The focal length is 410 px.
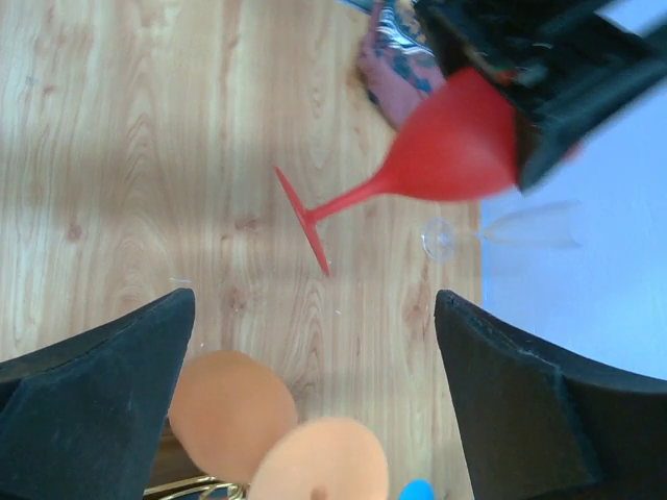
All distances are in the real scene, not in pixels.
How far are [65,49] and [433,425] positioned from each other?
645 millimetres

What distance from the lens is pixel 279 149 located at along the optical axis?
491mm

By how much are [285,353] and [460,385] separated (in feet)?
1.236

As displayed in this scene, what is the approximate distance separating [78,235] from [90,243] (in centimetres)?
1.1

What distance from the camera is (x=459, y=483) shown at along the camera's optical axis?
2.048ft

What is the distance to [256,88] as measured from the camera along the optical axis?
480mm

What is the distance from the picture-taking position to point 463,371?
11.9cm

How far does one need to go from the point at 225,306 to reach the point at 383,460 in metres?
0.281

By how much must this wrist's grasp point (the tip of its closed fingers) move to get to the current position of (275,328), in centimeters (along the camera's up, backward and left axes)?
(-7.5, -32.3, 5.7)

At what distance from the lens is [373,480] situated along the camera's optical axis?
0.653ft

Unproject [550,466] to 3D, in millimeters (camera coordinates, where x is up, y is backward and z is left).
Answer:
(-40, -73, -40)

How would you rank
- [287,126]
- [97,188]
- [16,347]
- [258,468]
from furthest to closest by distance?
1. [287,126]
2. [97,188]
3. [16,347]
4. [258,468]

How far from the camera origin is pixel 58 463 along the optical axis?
0.076 m

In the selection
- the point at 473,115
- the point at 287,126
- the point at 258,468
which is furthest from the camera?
the point at 287,126

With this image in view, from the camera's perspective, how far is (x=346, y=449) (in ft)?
0.629

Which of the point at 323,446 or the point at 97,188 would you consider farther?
the point at 97,188

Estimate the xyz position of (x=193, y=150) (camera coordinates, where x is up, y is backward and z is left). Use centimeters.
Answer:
(10.4, -43.4, 14.7)

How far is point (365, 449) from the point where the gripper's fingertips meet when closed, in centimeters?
9.6

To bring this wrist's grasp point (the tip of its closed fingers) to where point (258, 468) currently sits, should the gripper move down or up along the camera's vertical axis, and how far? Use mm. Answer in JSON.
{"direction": "down", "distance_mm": 73}

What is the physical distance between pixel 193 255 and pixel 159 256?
0.033 m

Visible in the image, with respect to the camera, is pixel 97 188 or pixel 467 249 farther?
pixel 467 249

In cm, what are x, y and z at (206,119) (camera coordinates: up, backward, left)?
(14.1, -44.4, 13.6)

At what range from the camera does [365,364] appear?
21.26 inches

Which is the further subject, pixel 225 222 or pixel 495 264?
pixel 495 264

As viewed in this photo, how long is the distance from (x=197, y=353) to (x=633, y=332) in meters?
0.528

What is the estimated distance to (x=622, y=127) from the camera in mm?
527

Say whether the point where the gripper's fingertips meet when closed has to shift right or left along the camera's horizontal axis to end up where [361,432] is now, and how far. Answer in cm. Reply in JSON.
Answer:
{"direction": "right", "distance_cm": 2.1}
